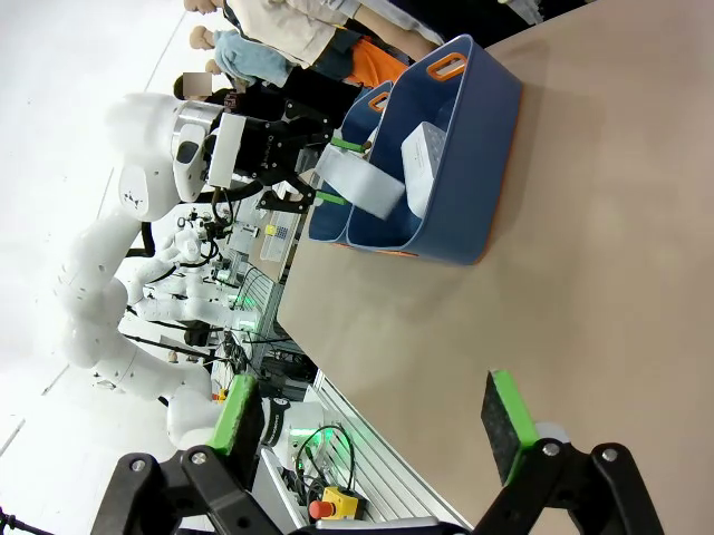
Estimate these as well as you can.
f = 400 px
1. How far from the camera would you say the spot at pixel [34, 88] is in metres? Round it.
3.8
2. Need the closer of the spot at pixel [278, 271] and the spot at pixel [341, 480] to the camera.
spot at pixel [341, 480]
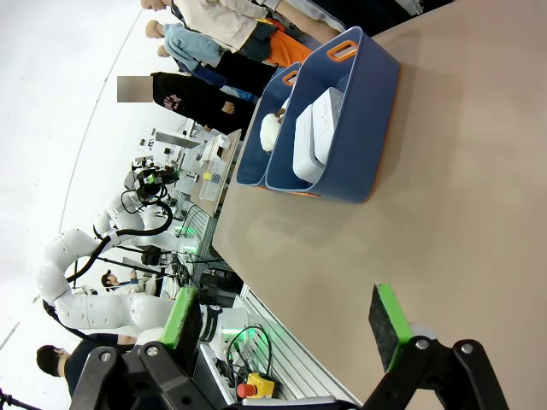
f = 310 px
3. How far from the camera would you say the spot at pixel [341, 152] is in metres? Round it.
0.4
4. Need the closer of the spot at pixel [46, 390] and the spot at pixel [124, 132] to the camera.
spot at pixel [46, 390]
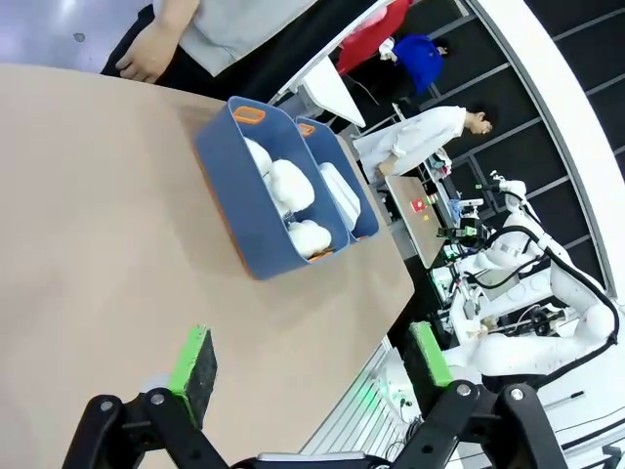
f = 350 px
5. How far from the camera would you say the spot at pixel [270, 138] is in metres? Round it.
0.7
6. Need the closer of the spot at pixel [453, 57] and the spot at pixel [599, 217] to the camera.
spot at pixel [599, 217]
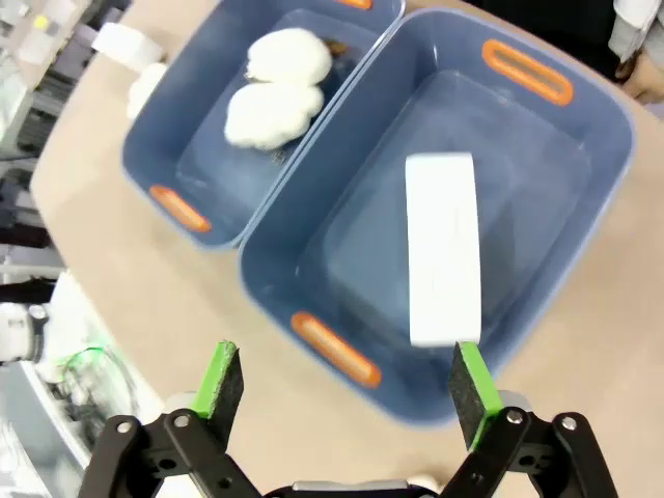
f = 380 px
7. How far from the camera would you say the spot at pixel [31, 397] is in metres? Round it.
0.7
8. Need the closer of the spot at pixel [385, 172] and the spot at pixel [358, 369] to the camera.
spot at pixel [358, 369]
